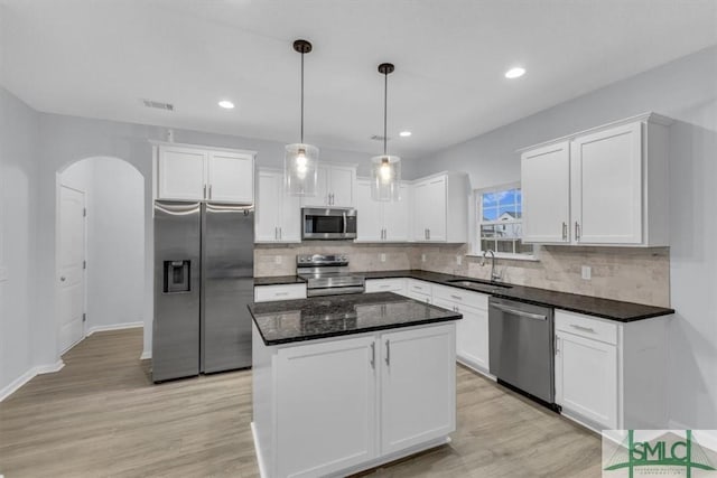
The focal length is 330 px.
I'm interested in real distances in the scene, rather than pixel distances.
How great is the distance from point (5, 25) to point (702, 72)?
183 inches

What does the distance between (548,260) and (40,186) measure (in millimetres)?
5357

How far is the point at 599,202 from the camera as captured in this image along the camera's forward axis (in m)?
2.59

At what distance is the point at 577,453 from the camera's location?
7.25 ft

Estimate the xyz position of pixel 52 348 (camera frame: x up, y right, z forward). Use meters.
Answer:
(-1.19, -3.32, 3.56)

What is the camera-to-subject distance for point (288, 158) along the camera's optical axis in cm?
216

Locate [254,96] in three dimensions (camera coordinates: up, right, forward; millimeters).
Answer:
(1343, -978, 3100)

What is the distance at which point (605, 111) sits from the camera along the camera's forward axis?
288 cm

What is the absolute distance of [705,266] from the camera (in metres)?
2.30

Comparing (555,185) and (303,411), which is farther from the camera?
(555,185)

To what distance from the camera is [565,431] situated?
8.06 feet

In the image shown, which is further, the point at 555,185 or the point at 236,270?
the point at 236,270

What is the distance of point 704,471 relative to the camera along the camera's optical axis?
2.03m

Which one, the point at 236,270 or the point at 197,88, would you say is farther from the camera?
the point at 236,270

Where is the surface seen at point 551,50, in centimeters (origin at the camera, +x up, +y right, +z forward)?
(133, 137, 233)

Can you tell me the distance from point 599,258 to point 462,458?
2.07m

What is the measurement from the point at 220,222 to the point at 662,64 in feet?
13.6

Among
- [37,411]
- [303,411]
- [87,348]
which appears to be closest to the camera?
[303,411]

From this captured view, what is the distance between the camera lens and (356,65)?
8.30 ft

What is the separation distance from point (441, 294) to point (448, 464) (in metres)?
2.07

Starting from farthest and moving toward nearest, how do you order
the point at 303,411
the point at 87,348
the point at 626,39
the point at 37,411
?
the point at 87,348
the point at 37,411
the point at 626,39
the point at 303,411

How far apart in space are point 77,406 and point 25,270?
1.52 m

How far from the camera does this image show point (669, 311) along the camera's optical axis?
2396 millimetres
